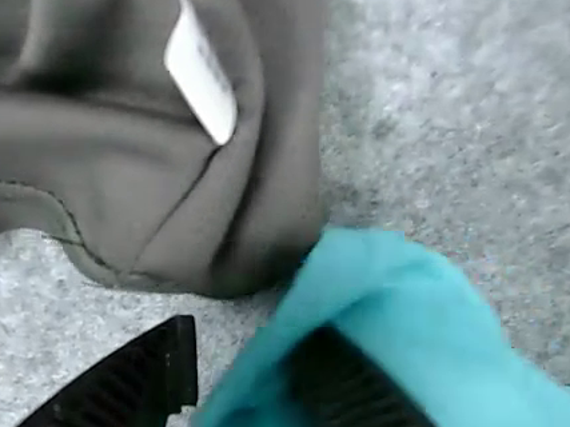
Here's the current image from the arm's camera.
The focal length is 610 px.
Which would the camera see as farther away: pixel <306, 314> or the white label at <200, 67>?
Pixel <306, 314>.
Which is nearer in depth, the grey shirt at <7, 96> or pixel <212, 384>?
The grey shirt at <7, 96>.
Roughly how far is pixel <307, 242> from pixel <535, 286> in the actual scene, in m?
~0.058 metres.
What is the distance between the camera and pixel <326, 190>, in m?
~0.124 metres.
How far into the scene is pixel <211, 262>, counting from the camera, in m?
~0.103 metres.
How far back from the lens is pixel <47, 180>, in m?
~0.096 metres.
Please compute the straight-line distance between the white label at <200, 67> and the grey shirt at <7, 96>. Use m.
~0.027 metres.
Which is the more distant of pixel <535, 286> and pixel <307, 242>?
Pixel <535, 286>.
